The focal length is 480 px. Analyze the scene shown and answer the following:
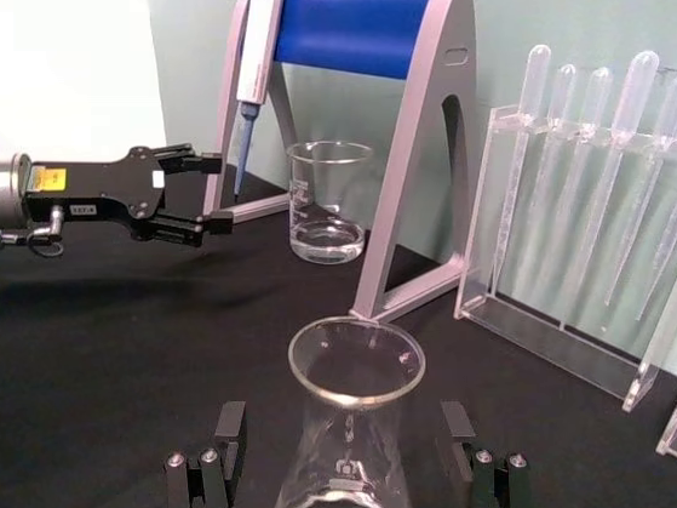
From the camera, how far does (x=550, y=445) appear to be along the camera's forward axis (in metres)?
0.312

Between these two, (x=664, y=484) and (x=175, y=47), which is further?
(x=175, y=47)

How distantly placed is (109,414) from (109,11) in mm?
863

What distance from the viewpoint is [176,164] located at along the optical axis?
0.409 m

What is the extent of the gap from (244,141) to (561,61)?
12.45 inches

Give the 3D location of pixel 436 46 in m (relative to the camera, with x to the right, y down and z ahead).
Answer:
(0.071, -0.150, 0.350)

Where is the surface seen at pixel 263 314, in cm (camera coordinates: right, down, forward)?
(-6.9, 5.5, 43.3)

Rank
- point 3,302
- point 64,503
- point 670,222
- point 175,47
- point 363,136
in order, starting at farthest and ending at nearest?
point 175,47 → point 363,136 → point 3,302 → point 670,222 → point 64,503

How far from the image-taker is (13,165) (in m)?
0.329

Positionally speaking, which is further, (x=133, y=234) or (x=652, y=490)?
(x=133, y=234)

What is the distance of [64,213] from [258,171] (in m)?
0.466

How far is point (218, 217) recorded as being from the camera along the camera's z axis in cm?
36.4

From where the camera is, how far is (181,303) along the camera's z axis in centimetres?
44.4

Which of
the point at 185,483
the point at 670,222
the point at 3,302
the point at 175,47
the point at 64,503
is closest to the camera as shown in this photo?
the point at 185,483

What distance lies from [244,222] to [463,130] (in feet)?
1.043

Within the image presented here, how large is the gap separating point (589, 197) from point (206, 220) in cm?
30.6

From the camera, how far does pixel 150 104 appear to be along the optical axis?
101.3 centimetres

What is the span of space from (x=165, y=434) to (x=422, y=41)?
0.330 metres

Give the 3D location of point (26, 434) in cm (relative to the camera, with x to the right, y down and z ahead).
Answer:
(-20.3, 11.8, 29.8)

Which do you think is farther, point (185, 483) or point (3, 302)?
point (3, 302)

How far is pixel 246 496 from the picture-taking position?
10.54 inches

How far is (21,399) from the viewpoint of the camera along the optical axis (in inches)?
12.77

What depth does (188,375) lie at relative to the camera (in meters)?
0.357
